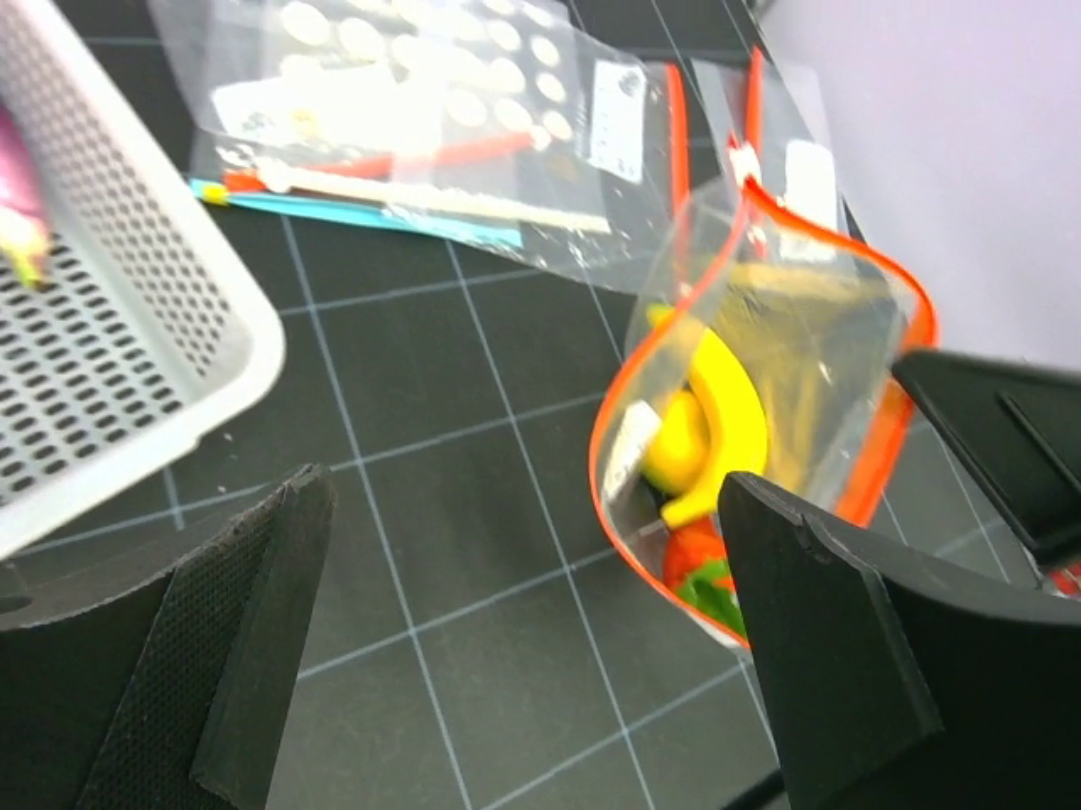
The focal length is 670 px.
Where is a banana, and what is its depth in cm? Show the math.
Position in the image: (727, 395)
Endpoints: (712, 512), (720, 340)
Size in pixels = √((720 − 712)² + (512 − 340)²) = 172 px
Physical size ≈ 9.9 cm
Distance from the camera = focal length × physical size / size in pixels = 670 × 9.9 / 172 = 38.6 cm
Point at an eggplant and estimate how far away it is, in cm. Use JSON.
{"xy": [24, 218], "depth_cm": 34.6}
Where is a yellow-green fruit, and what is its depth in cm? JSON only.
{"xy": [678, 454], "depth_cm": 41.6}
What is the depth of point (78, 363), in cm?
36.3
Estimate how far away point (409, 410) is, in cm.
43.3
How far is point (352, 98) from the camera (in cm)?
48.4
